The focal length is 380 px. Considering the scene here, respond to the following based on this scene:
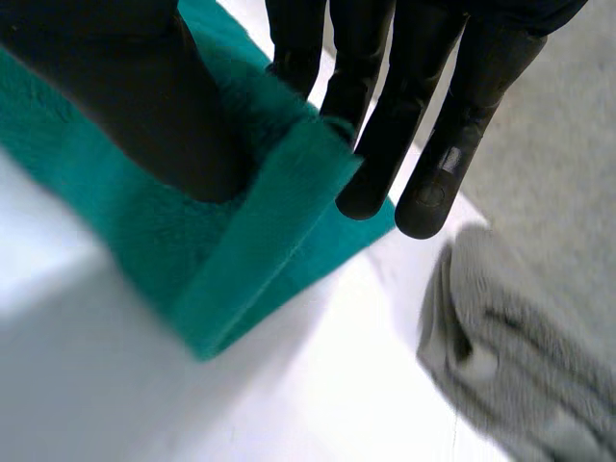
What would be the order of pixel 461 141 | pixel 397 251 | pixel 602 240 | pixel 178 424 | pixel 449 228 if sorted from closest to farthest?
pixel 461 141 → pixel 178 424 → pixel 397 251 → pixel 449 228 → pixel 602 240

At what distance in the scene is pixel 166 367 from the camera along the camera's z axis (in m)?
0.156

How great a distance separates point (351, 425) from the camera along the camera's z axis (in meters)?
0.197

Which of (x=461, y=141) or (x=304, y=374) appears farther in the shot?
(x=304, y=374)

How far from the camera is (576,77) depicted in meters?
0.520

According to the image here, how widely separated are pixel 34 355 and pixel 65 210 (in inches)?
2.63

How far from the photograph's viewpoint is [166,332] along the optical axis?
16.5 cm

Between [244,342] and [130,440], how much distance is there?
0.217 ft

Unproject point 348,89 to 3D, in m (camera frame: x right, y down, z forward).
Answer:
(0.016, -0.050, 0.135)

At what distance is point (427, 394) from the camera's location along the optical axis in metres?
0.250

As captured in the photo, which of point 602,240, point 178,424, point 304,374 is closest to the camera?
point 178,424

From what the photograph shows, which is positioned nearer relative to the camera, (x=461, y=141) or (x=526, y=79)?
(x=461, y=141)

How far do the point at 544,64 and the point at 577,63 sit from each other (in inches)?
1.56

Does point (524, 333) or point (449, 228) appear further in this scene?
point (449, 228)

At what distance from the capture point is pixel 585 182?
21.99 inches

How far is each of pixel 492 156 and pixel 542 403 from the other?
456 millimetres

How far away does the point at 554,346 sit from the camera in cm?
23.0

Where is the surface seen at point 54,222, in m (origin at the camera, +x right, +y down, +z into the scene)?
(-0.108, -0.002, 0.163)

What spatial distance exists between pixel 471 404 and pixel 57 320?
9.45 inches

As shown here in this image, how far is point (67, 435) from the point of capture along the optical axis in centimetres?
12.3

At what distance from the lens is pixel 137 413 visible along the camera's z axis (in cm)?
13.9

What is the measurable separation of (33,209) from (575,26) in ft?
2.106

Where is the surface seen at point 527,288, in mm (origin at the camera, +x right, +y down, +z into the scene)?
(150, 40, 252)
